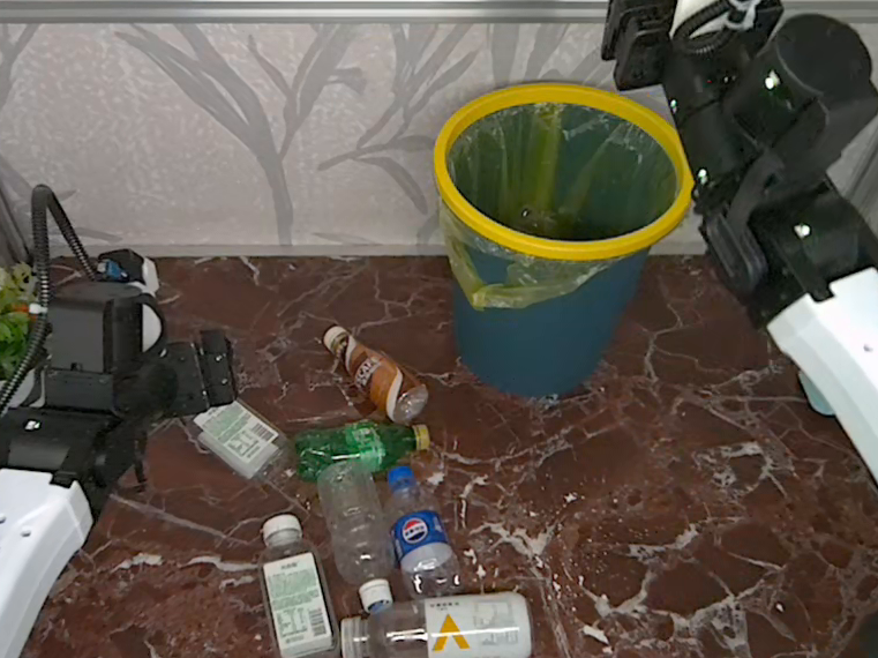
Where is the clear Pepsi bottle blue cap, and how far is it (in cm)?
(428, 562), 87.2 cm
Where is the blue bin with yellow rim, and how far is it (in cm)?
(543, 312), 89.2 cm
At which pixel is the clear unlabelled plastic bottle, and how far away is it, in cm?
(354, 499), 92.8 cm
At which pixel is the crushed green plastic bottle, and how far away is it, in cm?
(354, 443), 99.4 cm
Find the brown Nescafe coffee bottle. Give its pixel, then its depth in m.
(379, 389), 1.025 m
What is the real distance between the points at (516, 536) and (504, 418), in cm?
16.0
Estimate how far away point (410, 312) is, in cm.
117.3
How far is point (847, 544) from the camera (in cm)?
95.8
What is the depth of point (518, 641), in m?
0.820
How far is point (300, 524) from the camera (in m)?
0.947
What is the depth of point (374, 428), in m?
1.017
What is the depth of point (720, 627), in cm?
89.0
